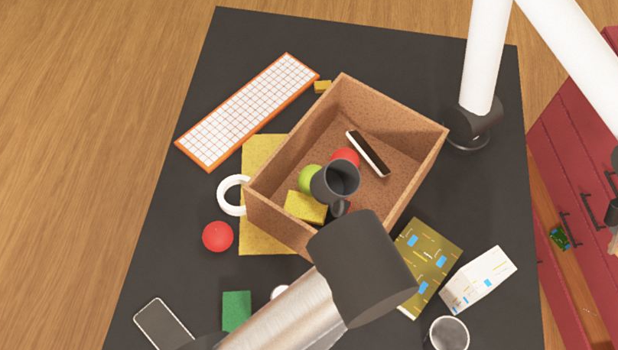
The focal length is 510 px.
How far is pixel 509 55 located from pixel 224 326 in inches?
45.16

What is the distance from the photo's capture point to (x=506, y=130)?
1.399 m

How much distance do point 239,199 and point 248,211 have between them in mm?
93

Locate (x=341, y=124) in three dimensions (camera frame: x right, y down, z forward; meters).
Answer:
(0.089, -0.137, 1.380)

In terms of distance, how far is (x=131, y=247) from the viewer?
6.368ft

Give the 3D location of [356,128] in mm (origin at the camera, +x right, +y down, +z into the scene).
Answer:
(128, -126, 1375)

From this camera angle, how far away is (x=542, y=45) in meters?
2.556

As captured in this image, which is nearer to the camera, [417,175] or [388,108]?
[417,175]

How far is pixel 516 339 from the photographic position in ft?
3.662

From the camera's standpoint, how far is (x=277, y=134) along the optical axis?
136.3 centimetres

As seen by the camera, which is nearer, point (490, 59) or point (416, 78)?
point (490, 59)

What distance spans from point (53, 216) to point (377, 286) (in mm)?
1780

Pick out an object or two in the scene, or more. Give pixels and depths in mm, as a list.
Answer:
- sponge (235, 309): 1095 mm
- phone (368, 153): 1275 mm
- block (321, 85): 1427 mm

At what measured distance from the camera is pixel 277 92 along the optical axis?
4.629 ft

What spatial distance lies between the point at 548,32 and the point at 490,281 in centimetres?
49.0

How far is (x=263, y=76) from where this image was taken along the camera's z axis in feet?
4.716

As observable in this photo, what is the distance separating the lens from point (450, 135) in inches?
52.74
